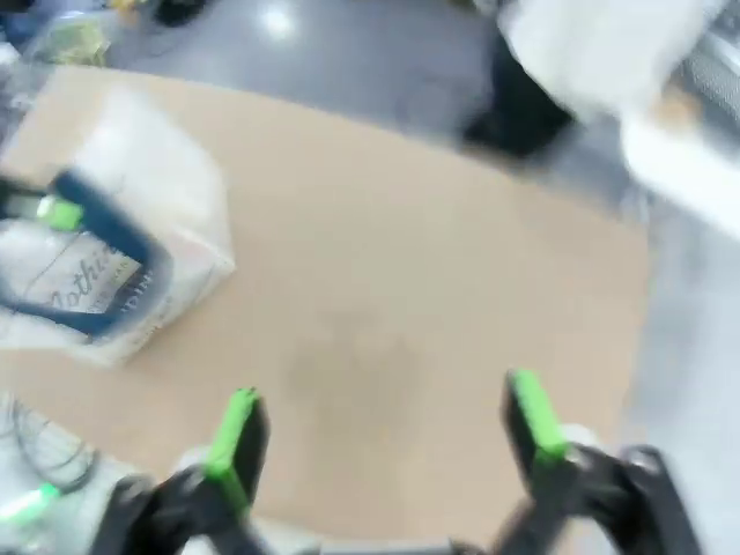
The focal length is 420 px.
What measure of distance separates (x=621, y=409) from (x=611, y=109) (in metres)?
0.530

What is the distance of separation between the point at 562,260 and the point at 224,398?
514 mm

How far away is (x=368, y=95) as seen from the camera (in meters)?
1.543

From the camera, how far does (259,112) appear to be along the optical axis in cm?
58.5

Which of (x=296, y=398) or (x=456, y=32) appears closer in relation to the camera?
(x=296, y=398)

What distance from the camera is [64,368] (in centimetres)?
50.4

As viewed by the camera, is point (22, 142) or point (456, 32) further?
point (456, 32)

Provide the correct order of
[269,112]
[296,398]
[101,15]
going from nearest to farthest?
[296,398] < [269,112] < [101,15]

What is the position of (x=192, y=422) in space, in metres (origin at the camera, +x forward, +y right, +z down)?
(0.507, -0.240, 0.183)

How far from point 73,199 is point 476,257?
49.2 cm

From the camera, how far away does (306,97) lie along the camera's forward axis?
4.972 feet

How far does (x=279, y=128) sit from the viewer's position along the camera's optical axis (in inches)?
22.92

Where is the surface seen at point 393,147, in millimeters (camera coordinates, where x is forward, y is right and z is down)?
(588, 33, -203)

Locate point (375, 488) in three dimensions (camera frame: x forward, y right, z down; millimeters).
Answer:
(506, 6, 265)

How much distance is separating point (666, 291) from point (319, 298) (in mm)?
1403

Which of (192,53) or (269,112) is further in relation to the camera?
(192,53)

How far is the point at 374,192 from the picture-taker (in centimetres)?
57.4

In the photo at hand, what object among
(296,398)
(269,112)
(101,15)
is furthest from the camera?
(101,15)

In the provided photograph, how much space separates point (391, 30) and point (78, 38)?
1455 mm

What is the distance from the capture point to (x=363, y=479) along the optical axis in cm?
50.7

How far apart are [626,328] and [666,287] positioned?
1.051 m

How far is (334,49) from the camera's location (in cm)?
157.7

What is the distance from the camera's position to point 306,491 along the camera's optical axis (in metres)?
0.501
